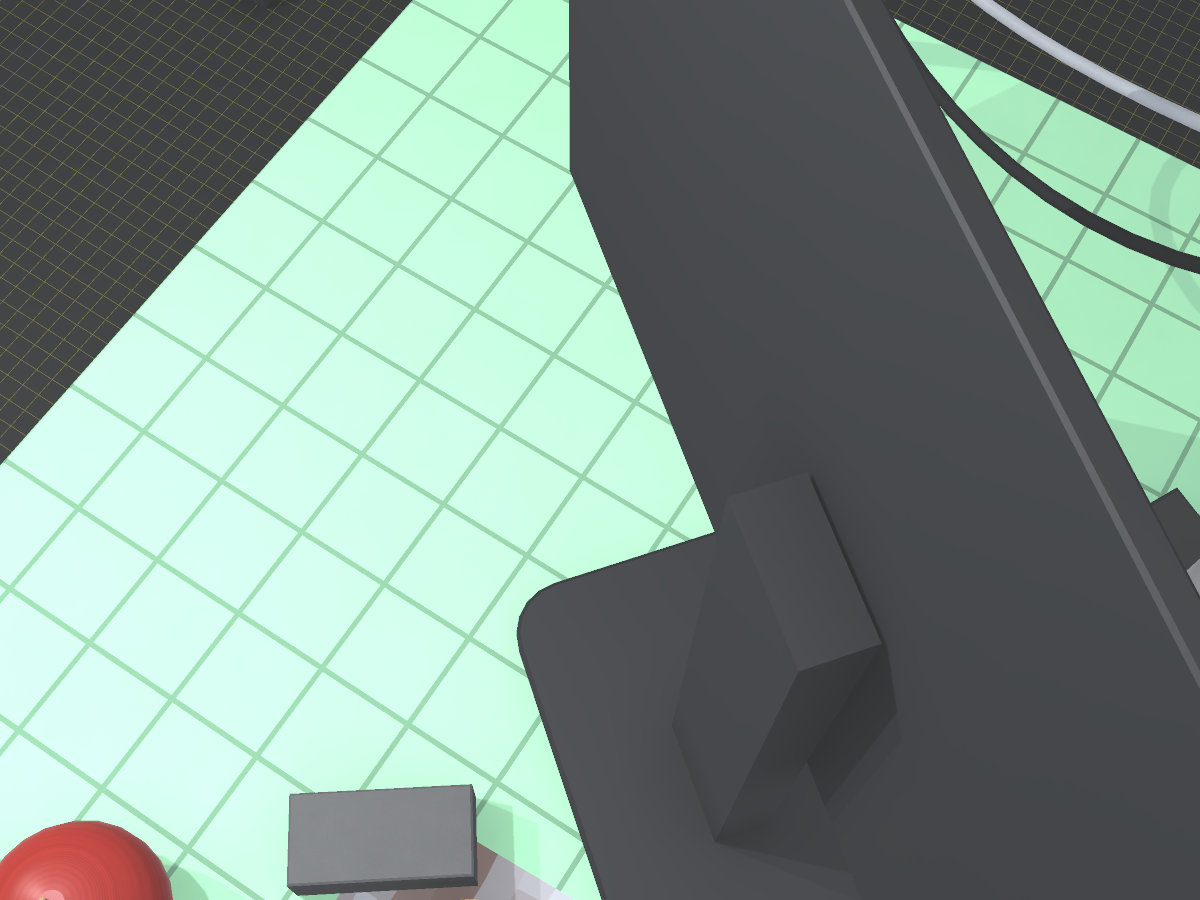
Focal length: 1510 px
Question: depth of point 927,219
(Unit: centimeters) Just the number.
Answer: 30.7

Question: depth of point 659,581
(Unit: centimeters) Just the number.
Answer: 71.2

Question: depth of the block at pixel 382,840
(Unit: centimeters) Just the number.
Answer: 64.1

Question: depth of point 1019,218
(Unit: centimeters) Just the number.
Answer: 81.1

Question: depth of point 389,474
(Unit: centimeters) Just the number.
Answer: 74.3

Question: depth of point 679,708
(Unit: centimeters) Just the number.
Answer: 64.6

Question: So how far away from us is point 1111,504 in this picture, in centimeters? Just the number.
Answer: 26.8

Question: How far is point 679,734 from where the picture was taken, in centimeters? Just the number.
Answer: 66.8

